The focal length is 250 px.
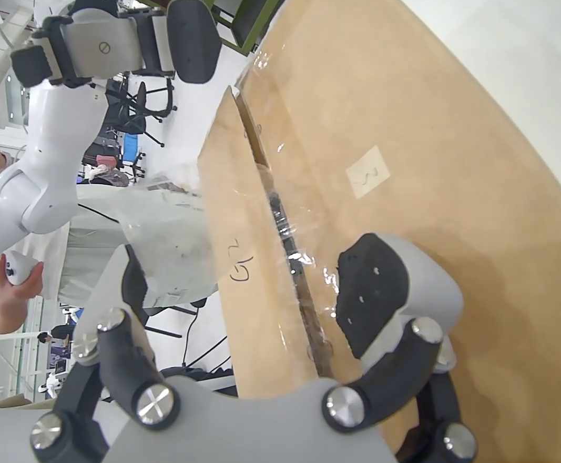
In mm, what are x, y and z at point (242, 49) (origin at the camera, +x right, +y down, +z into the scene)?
(-228, -1085, 1427)

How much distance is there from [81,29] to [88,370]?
0.238 m

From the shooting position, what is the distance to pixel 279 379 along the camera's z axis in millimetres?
173

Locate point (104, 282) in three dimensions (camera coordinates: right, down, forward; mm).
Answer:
(-65, 19, 86)

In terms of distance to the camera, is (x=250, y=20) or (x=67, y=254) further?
(x=250, y=20)

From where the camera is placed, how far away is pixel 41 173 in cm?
33.0

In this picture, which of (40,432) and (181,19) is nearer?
(40,432)

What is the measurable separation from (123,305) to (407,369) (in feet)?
0.283

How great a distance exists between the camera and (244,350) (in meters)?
0.206

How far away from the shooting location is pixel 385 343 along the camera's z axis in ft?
0.243

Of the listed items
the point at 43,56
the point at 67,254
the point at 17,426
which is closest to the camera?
the point at 43,56

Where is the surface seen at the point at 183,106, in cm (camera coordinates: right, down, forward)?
(-99.8, -128.2, 243.9)

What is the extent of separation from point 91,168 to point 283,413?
403.0cm

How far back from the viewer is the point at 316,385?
0.203 ft

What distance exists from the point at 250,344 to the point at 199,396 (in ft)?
0.496

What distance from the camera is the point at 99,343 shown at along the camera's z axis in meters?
0.066

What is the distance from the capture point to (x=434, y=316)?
3.02 inches

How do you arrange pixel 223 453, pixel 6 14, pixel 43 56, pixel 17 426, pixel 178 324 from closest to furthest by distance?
pixel 223 453 < pixel 43 56 < pixel 17 426 < pixel 178 324 < pixel 6 14

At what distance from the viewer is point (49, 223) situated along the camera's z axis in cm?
37.5

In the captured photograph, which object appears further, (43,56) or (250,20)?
(250,20)

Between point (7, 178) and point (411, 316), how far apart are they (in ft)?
1.765

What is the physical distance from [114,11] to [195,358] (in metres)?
2.064

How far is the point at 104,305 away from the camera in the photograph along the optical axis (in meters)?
0.078
